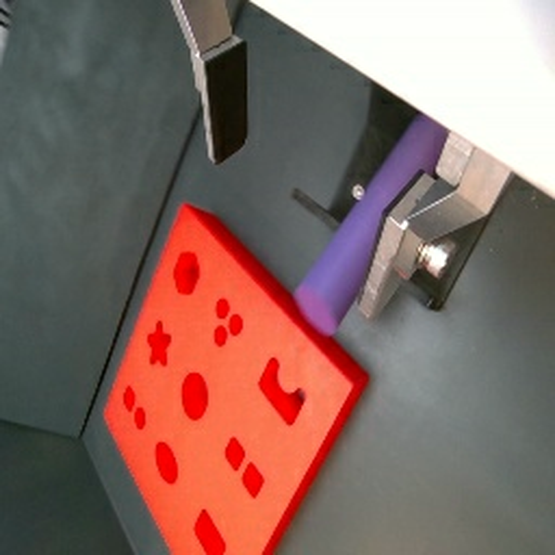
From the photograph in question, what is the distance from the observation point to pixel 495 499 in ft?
0.822

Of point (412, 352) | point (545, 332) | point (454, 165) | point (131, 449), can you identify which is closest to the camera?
point (454, 165)

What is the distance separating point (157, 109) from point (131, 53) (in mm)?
53

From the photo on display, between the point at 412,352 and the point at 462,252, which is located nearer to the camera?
the point at 462,252

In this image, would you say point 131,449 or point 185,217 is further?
point 131,449

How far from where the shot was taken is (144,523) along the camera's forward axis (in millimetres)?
443

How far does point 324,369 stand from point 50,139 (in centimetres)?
38.0

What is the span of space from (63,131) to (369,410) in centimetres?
41.7

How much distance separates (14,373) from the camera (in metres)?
0.475

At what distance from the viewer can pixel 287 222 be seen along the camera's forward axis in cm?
35.8

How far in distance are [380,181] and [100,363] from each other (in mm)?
441

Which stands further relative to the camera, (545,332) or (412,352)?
(412,352)

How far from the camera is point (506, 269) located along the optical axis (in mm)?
255

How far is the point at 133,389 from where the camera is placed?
0.397 metres

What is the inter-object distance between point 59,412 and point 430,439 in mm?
507

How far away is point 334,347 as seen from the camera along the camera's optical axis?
30.6cm

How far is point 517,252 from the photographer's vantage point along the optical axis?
25.2 cm

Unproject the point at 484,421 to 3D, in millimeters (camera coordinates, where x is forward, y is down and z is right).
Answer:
(257, 81, 163)

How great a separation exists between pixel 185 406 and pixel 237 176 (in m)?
0.200

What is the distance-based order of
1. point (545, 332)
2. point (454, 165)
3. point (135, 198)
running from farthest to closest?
point (135, 198) > point (545, 332) > point (454, 165)

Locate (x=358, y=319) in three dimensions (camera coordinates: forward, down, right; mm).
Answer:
(312, 27, 81)

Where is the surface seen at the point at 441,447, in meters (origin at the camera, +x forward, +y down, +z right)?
(0.271, 0.101, 0.137)

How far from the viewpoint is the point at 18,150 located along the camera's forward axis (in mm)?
402
